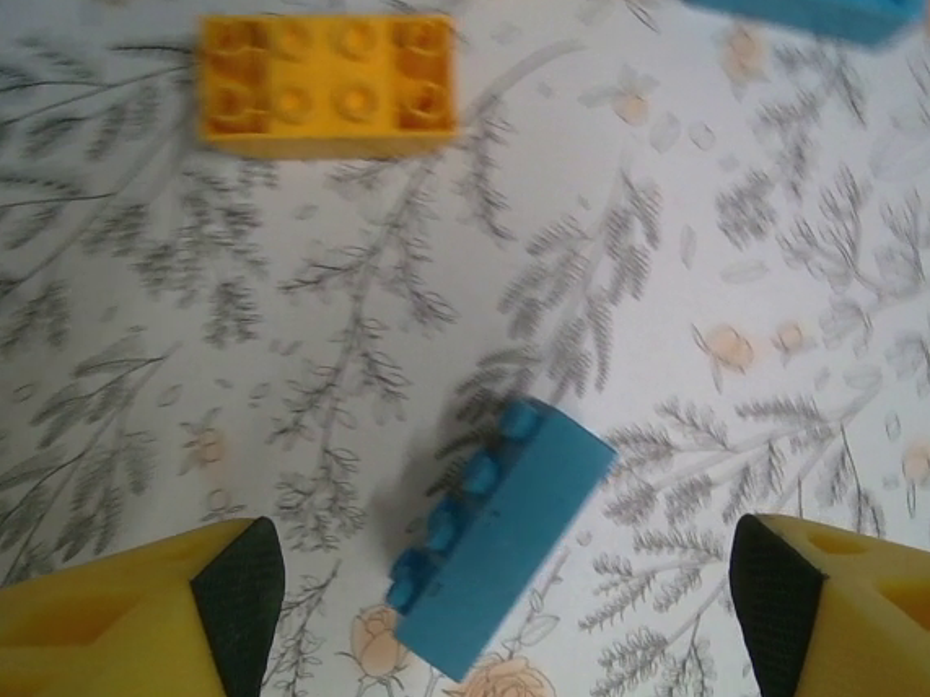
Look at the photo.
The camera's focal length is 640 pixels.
(1) Trimming the image from the bottom edge upward, which of the blue lego near (x=497, y=552) or the orange lego near (x=324, y=83) stays visible longer?
Solution: the orange lego
(2) Is the orange lego near (x=324, y=83) farther from the right or left edge of the photo?
Solution: right
(3) If this image were mirrored left-to-right, would the orange lego near (x=324, y=83) then be to the right or left of the blue lego near (x=497, y=552)?
Solution: right
(4) If this image were a map with north pointing up, which of the orange lego near (x=324, y=83) or the blue lego near (x=497, y=552) would lie further north?
Solution: the orange lego
